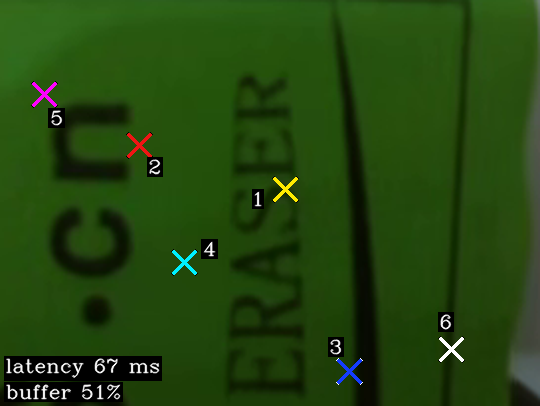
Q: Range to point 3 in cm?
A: 9.0
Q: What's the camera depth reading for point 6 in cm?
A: 9.1
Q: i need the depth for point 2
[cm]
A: 8.5
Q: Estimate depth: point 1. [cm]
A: 8.7
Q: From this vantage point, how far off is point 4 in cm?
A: 8.7
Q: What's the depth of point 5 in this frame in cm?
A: 8.4
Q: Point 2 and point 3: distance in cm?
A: 2.3
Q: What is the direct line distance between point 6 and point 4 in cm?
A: 2.1
